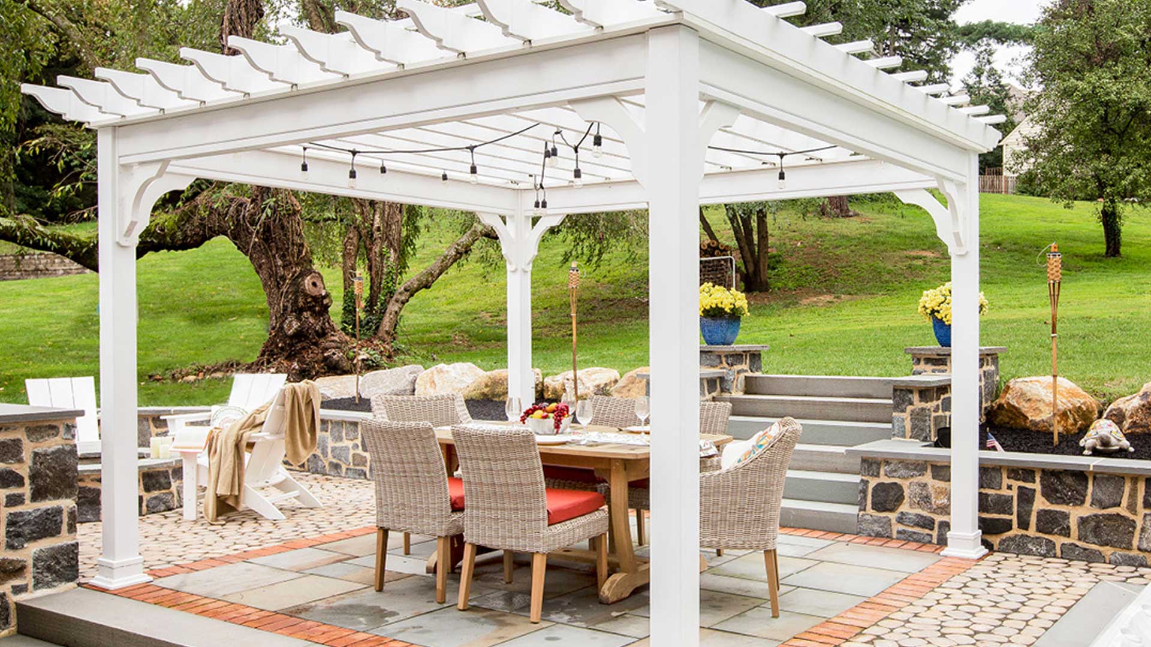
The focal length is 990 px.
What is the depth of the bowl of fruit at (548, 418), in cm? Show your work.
Endpoints: (520, 419), (570, 418)
Actual size ≈ 28.7 cm
Size in pixels = √((570 - 520)² + (419 - 418)²) = 50 px
Distance = focal length · actual size / size in pixels = 990 · 28.7 / 50 = 568.3 cm
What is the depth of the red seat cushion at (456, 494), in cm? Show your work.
Endpoints: (454, 477), (458, 511)
Actual size ≈ 18.4 cm
Size in pixels = √((458 - 454)² + (511 - 477)²) = 34 px
Distance = focal length · actual size / size in pixels = 990 · 18.4 / 34 = 535.8 cm
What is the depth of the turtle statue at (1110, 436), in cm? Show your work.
Endpoints: (1079, 445), (1129, 441)
Actual size ≈ 33.2 cm
Size in pixels = √((1129 - 1079)² + (445 - 441)²) = 50 px
Distance = focal length · actual size / size in pixels = 990 · 33.2 / 50 = 657.4 cm
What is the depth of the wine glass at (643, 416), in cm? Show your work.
Endpoints: (644, 395), (644, 439)
Actual size ≈ 25.1 cm
Size in pixels = 439 - 395 = 44 px
Distance = focal length · actual size / size in pixels = 990 · 25.1 / 44 = 564.8 cm
